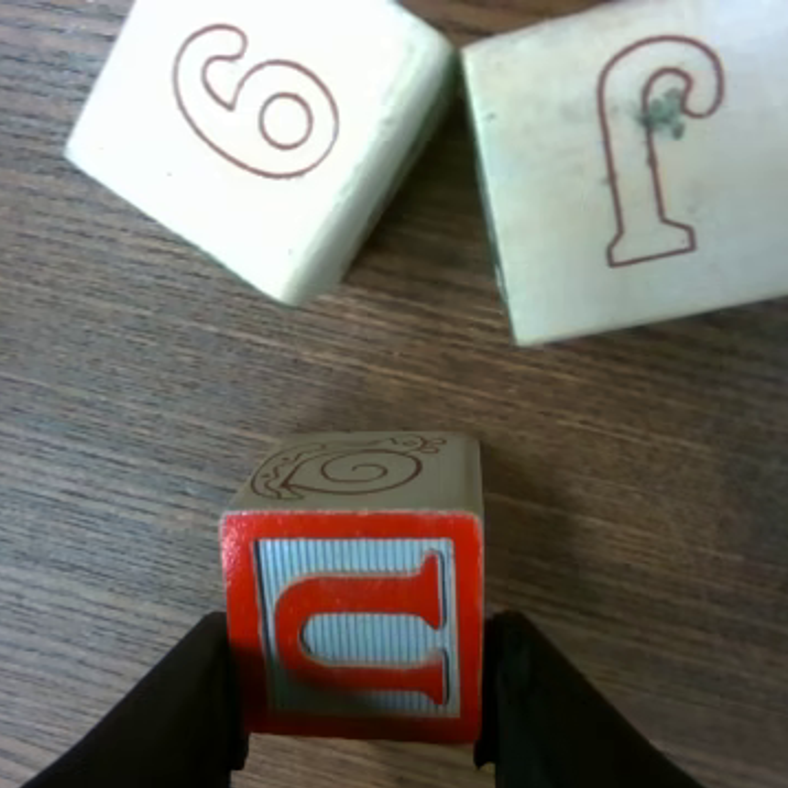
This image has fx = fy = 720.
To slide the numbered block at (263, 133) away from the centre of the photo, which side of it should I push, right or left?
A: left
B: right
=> B
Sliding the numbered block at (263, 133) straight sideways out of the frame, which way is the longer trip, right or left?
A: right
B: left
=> A
